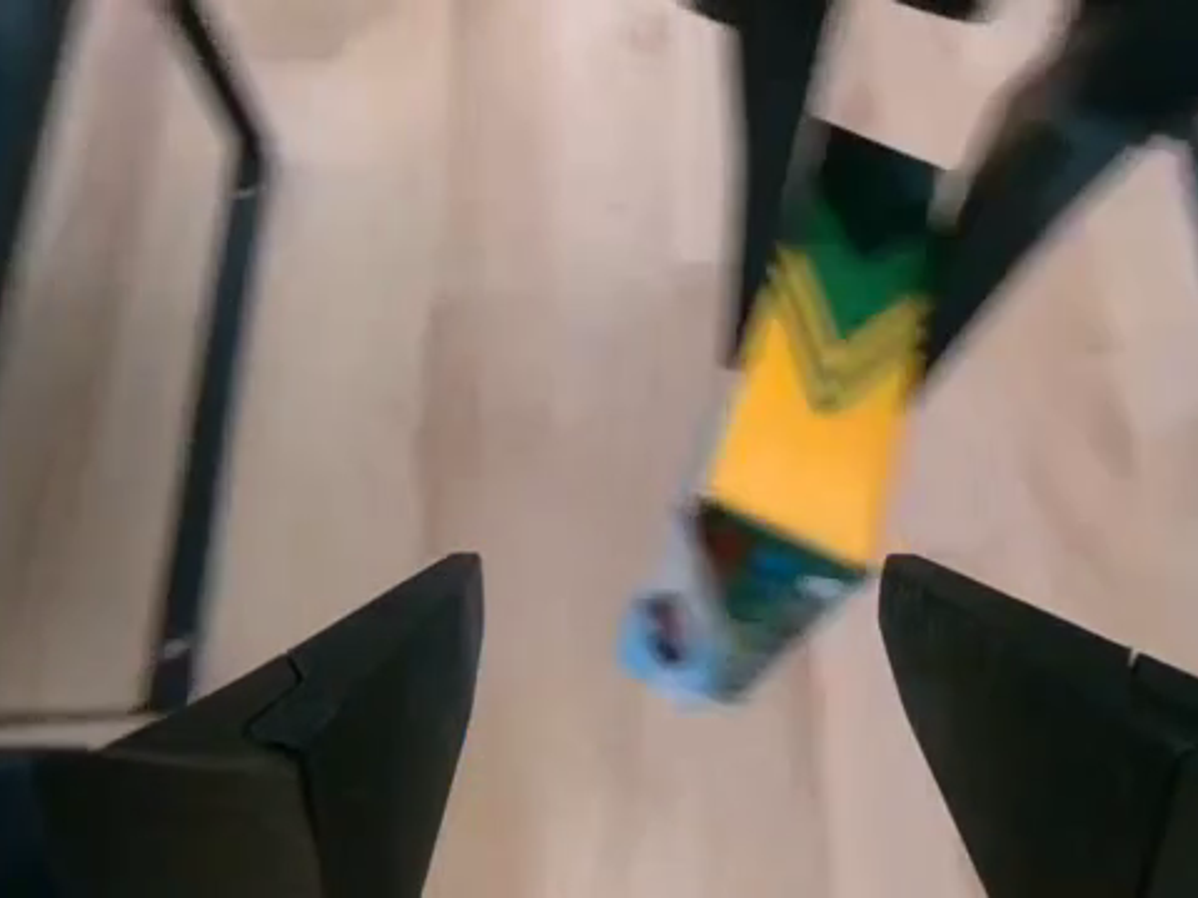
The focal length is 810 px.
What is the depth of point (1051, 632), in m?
0.08
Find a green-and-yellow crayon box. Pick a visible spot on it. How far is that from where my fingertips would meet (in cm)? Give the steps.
Where the fingertips would meet: pixel (688, 597), depth ≈ 11.0 cm
Green-and-yellow crayon box: pixel (774, 547), depth ≈ 11.3 cm
Ahead = object depth − fingertip depth = 11.3 − 11.0 = 0.3 cm
Right of the fingertips ≈ 1.2 cm
Down from the fingertips ≈ -0.6 cm
Total distance = √(ahead² + right² + down²) = √(0.3² + 1.2² + (-0.6)²) = 1.4 cm
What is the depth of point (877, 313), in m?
0.13
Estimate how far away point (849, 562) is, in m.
0.11
